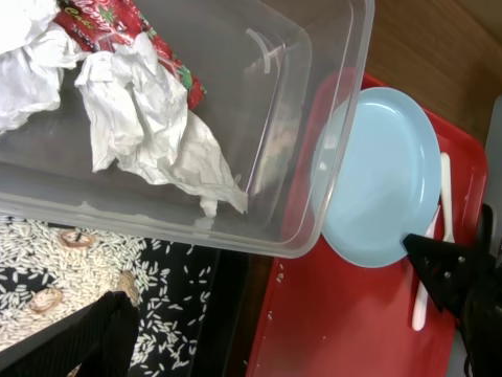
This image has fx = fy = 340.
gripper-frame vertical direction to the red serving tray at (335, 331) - Down
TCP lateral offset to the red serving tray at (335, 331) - Right 4 cm
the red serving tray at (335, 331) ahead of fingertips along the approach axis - 18 cm
